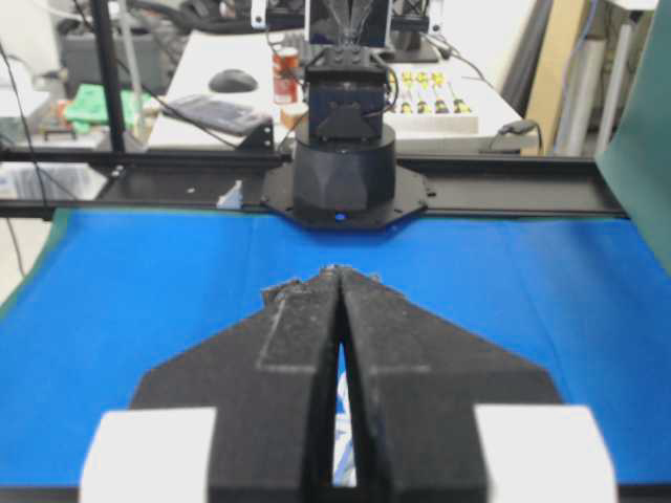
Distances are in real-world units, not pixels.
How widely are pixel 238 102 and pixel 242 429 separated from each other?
3.826 feet

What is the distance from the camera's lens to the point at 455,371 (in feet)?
0.29

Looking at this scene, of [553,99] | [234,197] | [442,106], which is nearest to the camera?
[234,197]

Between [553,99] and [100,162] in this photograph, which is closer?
[100,162]

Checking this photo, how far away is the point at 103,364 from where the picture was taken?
561 millimetres

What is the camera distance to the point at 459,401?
0.08m

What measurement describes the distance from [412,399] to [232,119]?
1044 mm

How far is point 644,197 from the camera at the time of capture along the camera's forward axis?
0.73m

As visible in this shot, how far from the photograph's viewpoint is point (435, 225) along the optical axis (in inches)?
29.58

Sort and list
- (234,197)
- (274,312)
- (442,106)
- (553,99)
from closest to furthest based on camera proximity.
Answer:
1. (274,312)
2. (234,197)
3. (442,106)
4. (553,99)

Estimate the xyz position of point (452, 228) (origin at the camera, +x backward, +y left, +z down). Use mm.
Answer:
(-744, -132, -35)

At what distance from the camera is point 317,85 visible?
0.70 meters

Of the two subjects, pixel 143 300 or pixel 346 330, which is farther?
pixel 143 300

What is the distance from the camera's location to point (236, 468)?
0.252 feet

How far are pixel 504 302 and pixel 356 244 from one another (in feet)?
0.56

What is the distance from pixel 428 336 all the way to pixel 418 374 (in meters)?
0.02

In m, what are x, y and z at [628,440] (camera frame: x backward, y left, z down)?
(-0.483, -0.211, 0.127)

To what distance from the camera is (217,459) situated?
7.7 centimetres

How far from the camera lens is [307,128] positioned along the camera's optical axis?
0.76 m

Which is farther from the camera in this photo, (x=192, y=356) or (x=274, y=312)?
(x=274, y=312)

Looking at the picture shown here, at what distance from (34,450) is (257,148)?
592 mm

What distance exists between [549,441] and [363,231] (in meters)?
0.66

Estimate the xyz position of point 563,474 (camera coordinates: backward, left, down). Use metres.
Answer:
(-0.076, -0.026, 0.024)
